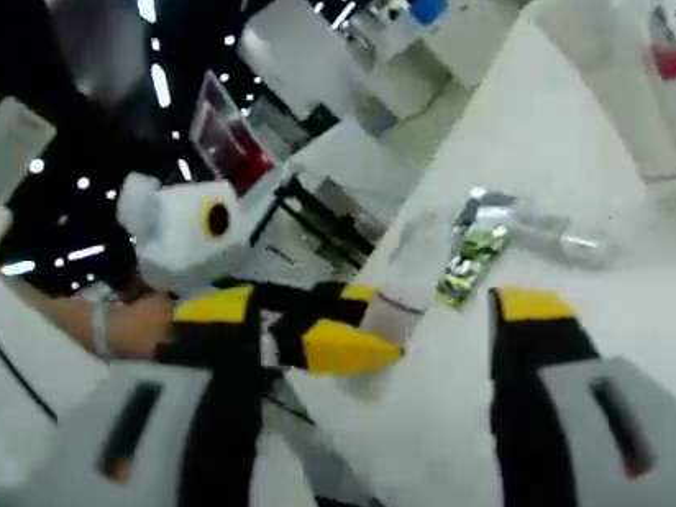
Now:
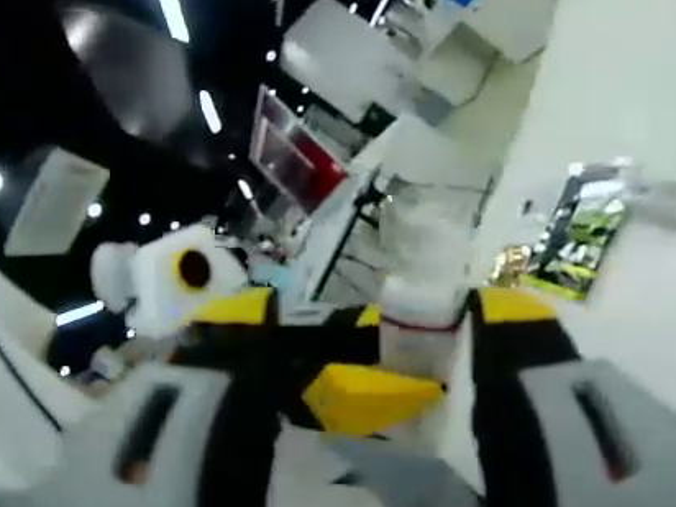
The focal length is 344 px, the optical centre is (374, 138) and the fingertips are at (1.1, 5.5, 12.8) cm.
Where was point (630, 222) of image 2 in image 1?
[511, 246]
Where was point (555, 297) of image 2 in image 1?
[437, 302]
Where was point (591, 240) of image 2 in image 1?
[476, 257]
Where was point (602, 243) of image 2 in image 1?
[485, 261]
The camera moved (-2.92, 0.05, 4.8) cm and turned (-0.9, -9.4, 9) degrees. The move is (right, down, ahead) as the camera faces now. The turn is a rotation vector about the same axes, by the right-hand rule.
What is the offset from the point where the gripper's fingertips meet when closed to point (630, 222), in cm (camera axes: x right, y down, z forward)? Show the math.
Same point in image 1: (511, 246)
Lens distortion: too large to triangulate
Estimated depth ≈ 24.7 cm
Right of the camera ≈ 23.8 cm
Down from the camera ≈ 7.8 cm
From the fingertips = (right, down, depth) − fingertips = (23.8, 7.8, 24.7) − (1.1, 5.5, 12.8) = (22.7, 2.3, 11.9) cm
Between the fingers? no
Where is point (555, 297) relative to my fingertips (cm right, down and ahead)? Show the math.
Same point in image 1: (437, 302)
Lens distortion: too large to triangulate
Estimated depth ≈ 28.0 cm
Right of the camera ≈ 17.9 cm
Down from the camera ≈ 15.8 cm
From the fingertips = (right, down, depth) − fingertips = (17.9, 15.8, 28.0) − (1.1, 5.5, 12.8) = (16.8, 10.3, 15.2) cm
Between the fingers? no
